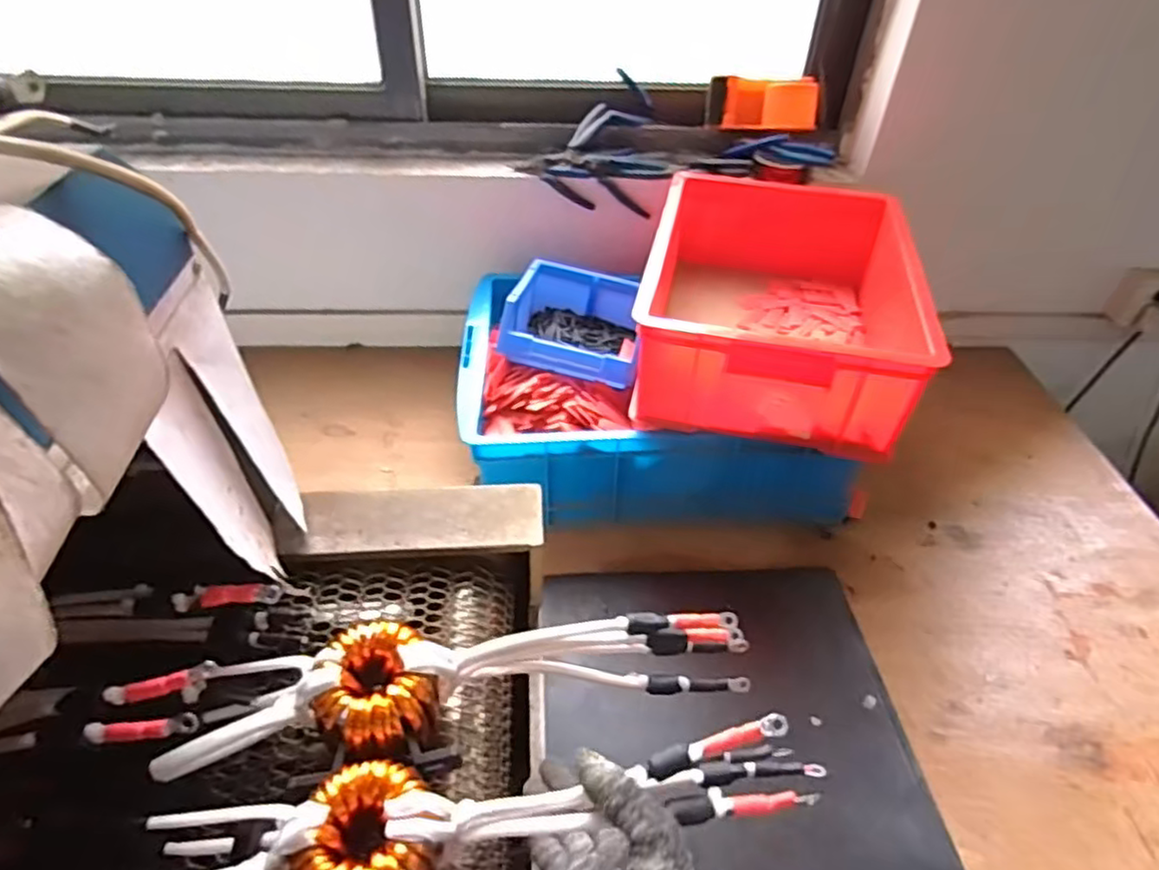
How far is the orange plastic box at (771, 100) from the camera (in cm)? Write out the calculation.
Edges: (707, 103), (820, 104)
True size: about 16.6 cm
Size in the image = sqrt((820 - 707)^2 + (104 - 103)^2) = 113 px
Focal length: about 670 px
Distance = focal length * true size / size in the image = 670 * 16.6 / 113 = 98.4 cm
